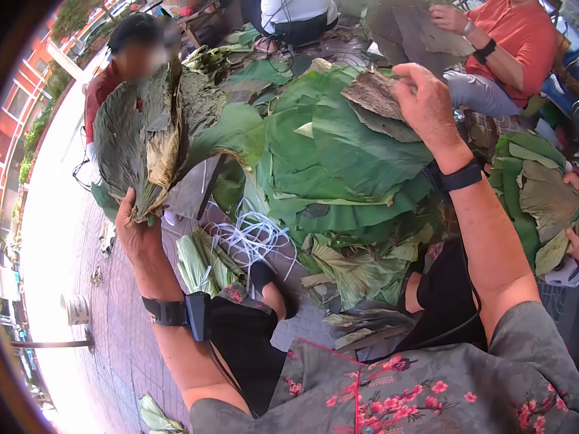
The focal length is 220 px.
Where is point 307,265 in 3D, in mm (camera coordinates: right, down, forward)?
(65, 176, 798)

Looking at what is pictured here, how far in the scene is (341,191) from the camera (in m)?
0.444

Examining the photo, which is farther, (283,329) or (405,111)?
(283,329)

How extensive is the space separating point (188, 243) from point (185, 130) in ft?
2.080

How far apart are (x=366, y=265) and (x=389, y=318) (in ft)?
0.719

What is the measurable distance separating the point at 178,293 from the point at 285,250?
1.857 feet

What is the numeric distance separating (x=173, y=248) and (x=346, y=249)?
805mm

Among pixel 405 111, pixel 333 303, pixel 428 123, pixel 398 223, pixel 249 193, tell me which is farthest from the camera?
pixel 249 193

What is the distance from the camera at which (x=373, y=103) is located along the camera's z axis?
17.49 inches

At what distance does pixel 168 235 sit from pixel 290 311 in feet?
2.270

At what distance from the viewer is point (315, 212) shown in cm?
48.1

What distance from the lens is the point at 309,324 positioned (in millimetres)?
766

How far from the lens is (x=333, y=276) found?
746 mm

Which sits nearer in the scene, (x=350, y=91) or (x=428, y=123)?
(x=428, y=123)

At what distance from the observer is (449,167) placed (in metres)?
0.215

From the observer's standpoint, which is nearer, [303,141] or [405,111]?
[405,111]

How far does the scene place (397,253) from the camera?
684mm

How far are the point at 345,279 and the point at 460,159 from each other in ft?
1.985

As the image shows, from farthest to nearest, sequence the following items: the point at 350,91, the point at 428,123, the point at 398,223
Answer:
the point at 398,223, the point at 350,91, the point at 428,123

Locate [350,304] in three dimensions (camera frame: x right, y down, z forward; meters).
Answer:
(0.208, 0.309, 0.719)

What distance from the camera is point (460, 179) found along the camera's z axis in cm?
20.7

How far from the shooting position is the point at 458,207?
0.232m

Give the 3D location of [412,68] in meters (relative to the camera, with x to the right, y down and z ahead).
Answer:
(0.154, -0.199, 0.211)
